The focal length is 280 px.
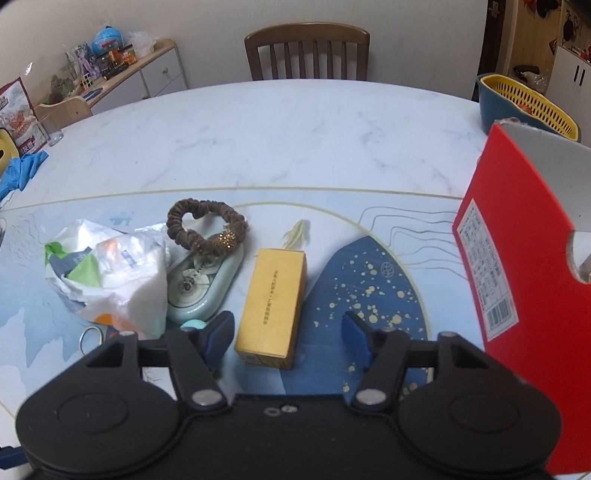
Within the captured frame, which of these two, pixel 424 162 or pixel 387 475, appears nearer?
pixel 387 475

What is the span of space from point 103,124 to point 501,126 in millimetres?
667

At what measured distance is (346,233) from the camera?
9.03 inches

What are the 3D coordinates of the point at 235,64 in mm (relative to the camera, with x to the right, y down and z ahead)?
(-253, -752, 1003)

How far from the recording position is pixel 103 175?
0.330 meters

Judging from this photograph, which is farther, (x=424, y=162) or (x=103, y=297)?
(x=424, y=162)

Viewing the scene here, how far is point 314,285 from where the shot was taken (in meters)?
0.202

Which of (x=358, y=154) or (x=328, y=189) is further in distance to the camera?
(x=358, y=154)

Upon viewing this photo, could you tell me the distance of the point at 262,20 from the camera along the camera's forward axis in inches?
33.15

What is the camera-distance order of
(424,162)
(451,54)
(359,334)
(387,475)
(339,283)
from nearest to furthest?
(387,475), (359,334), (339,283), (424,162), (451,54)

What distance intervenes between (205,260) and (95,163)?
0.333 meters

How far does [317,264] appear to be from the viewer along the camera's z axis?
213mm

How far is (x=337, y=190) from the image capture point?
0.861ft

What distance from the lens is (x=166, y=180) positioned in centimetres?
29.8

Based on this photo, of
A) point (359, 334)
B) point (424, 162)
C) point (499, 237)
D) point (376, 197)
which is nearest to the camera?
point (359, 334)

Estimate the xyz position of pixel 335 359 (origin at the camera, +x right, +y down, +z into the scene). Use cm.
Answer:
(2.6, 7.7, 16.8)

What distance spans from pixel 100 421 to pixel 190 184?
0.280 m

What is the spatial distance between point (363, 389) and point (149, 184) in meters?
0.324

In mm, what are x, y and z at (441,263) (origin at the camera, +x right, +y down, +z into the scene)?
(119, 18, 205)

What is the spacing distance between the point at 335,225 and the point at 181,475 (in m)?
0.217

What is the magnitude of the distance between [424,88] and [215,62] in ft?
2.993

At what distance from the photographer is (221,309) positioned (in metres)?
0.195

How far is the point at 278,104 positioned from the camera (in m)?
0.391
